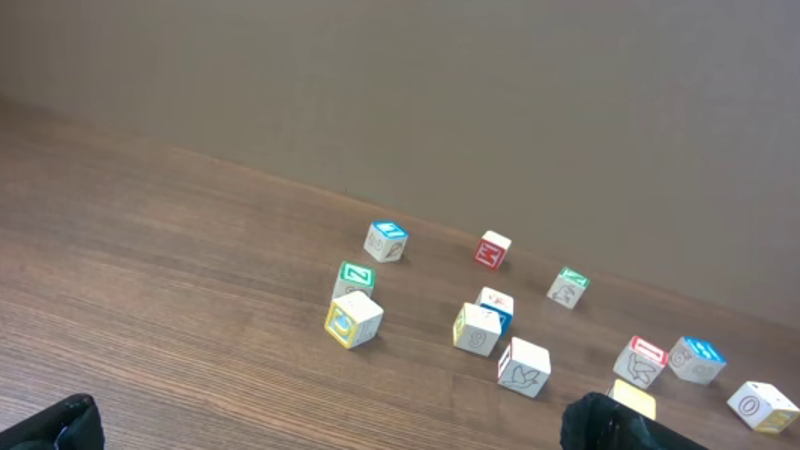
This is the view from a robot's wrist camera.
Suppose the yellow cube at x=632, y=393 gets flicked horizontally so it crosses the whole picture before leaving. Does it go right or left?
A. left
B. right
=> A
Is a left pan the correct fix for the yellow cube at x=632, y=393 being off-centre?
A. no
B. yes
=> A
